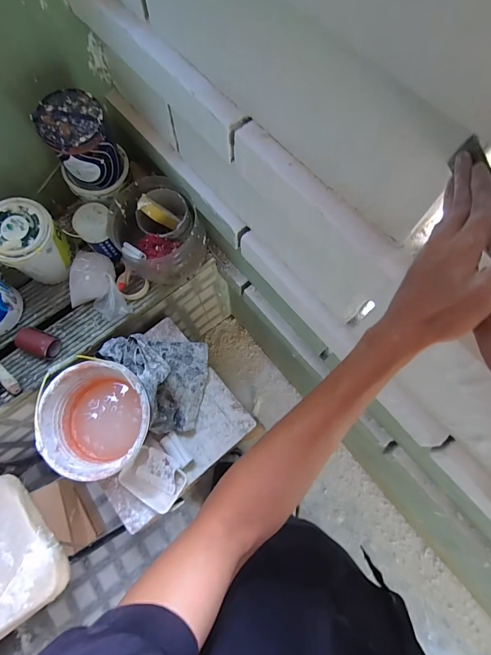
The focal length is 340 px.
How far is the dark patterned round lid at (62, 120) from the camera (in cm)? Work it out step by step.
Opposite edges: (37, 134), (99, 102)
Physical size: about 15.9 cm
Apparent size = sqrt((99 - 37)^2 + (134 - 102)^2) = 70 px
Depth = focal length * physical size / apparent size = 340 * 15.9 / 70 = 77.2 cm
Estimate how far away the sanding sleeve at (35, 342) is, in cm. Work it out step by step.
Opposite edges: (16, 334), (59, 353)
Physical size: about 13.5 cm
Apparent size = sqrt((59 - 16)^2 + (353 - 334)^2) = 47 px
Depth = focal length * physical size / apparent size = 340 * 13.5 / 47 = 97.7 cm
